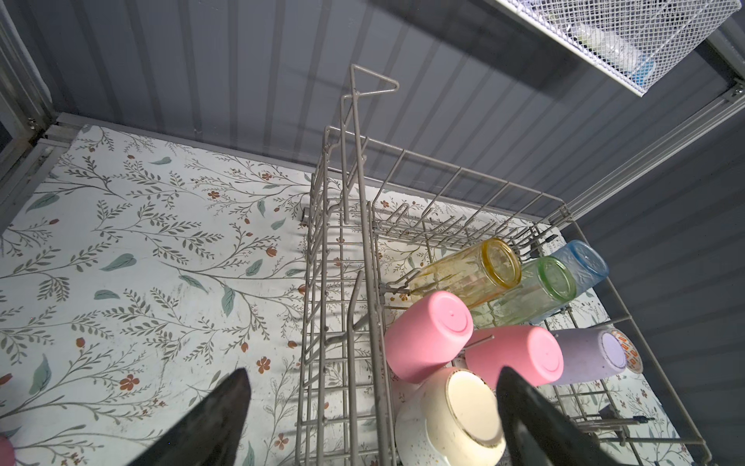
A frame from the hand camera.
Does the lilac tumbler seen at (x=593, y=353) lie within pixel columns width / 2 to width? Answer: yes
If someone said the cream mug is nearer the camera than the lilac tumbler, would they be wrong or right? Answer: right
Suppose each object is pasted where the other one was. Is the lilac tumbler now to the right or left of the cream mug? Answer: left
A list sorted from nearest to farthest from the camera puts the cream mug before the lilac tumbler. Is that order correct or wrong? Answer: correct
